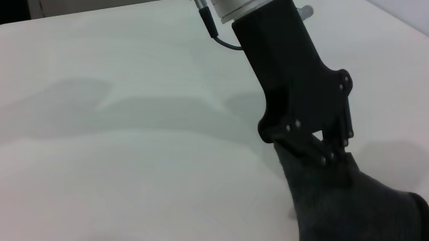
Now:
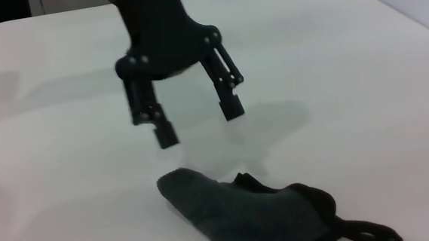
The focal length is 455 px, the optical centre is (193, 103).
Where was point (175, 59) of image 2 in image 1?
moved
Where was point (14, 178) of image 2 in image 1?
[9, 182]
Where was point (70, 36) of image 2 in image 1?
[68, 39]
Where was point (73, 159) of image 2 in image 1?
[69, 164]
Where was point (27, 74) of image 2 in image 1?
[24, 78]
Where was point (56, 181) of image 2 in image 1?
[51, 187]
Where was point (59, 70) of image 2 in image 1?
[56, 74]
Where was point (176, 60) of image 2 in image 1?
moved
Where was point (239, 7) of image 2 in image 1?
hidden
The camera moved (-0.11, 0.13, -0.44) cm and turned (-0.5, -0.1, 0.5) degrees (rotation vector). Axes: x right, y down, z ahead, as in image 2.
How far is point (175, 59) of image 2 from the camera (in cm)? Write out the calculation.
Match in image 1: it moved, so can't triangulate
Depth ≈ 31.2 cm
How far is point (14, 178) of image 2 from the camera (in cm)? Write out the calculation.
Match in image 1: (9, 182)
Lens distortion: small
Corrected for the turn = (9, 182) rotated by (0.5, 0.1, -0.5) degrees = (11, 179)
Parallax in x = 11 - 14 = -3 px, too small to triangulate
Depth ≈ 42.6 cm
